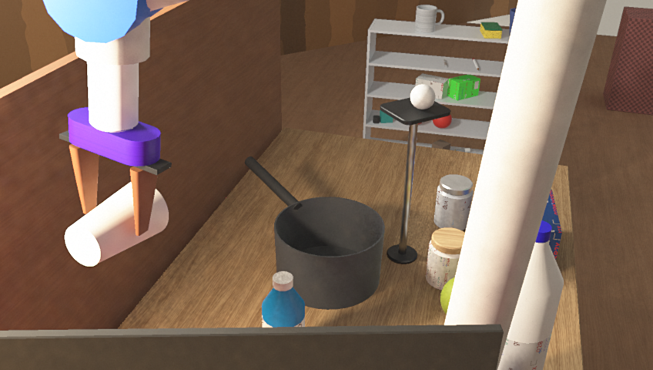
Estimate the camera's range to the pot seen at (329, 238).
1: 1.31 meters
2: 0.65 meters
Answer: 1: 1.31 meters
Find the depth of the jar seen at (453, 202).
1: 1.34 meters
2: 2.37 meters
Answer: 1: 1.34 meters
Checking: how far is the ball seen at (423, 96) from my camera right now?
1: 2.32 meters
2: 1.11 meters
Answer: 2: 1.11 meters
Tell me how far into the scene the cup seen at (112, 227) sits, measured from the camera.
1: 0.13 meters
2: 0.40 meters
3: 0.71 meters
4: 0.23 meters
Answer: 3: 0.71 meters
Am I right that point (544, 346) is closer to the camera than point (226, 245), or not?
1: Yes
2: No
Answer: 1: Yes
